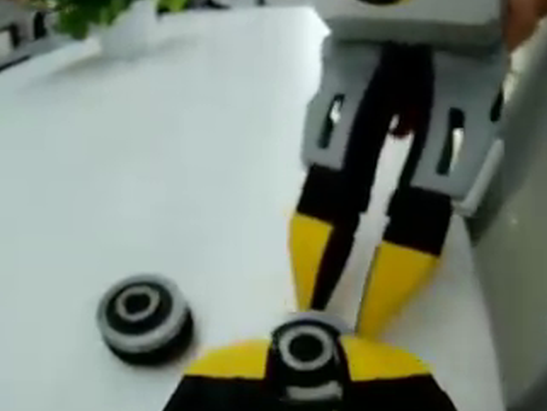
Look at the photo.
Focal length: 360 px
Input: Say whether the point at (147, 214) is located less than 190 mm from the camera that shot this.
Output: no
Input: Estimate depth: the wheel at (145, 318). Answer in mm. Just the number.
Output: 140
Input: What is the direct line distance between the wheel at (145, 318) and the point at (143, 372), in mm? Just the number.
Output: 26
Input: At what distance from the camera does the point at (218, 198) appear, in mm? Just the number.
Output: 248
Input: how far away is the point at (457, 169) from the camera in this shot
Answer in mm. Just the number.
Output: 120
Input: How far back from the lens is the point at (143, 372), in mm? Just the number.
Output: 139
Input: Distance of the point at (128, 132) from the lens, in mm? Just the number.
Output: 354
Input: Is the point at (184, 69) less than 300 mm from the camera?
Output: no
